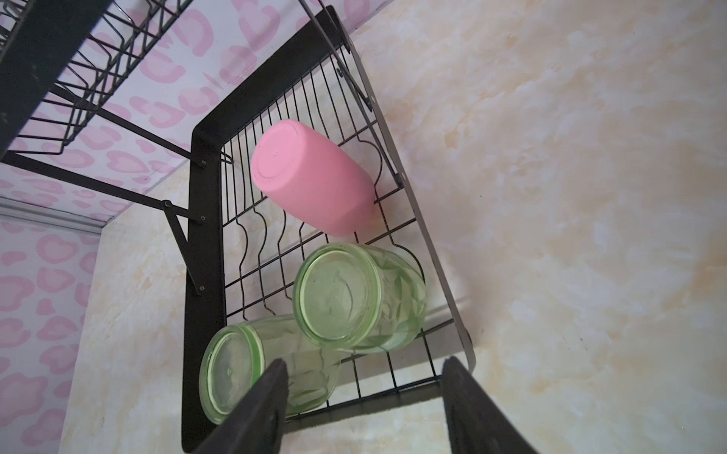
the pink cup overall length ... 12.0 cm
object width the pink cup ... 6.7 cm
